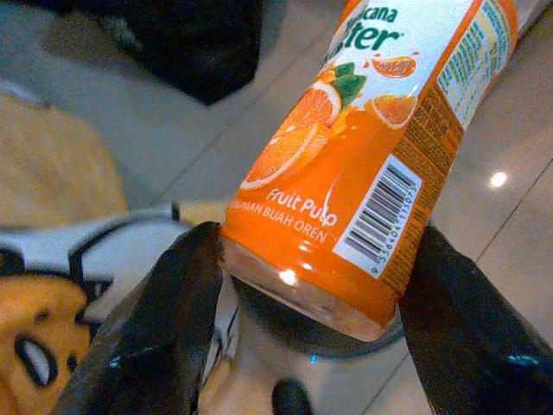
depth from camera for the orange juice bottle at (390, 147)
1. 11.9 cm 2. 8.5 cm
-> 2.
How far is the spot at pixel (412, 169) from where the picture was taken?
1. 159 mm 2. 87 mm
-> 2.
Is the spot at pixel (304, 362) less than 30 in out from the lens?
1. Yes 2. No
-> 1.
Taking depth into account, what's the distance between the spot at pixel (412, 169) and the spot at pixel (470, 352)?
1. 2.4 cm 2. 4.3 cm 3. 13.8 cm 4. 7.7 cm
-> 2.
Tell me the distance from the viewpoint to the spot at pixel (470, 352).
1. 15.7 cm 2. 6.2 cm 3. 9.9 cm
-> 2.
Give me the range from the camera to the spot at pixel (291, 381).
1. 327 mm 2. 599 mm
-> 2.
